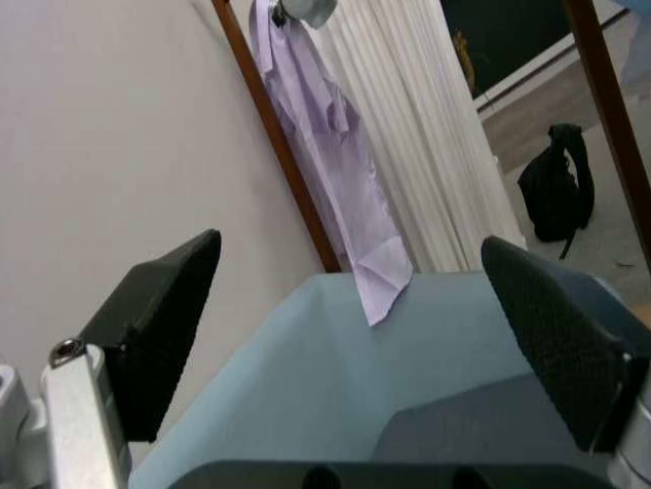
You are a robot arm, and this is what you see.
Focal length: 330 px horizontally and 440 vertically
Q1. Distance of the spot at [401, 34] from the lens, in millimeters? Digits only.
A1. 1076

Q2. What's the as-the-crow-flies distance from the spot at [271, 273] to the spot at [143, 165], in millimeters? Digits only.
A2. 389

Q3. Between the spot at [205, 200] and the spot at [406, 159], what's the distance, in millimeters? Digits only.
A3. 721

Q4. ok so the spot at [406, 159] and the spot at [205, 200], which one is further away from the camera in this shot
A4. spot at [406, 159]

Q5. What's the depth to the spot at [271, 273], in millimeters? Digits only.
A5. 955

Q6. Depth reading at the spot at [143, 165], in millimeters? Digits only.
A6. 719

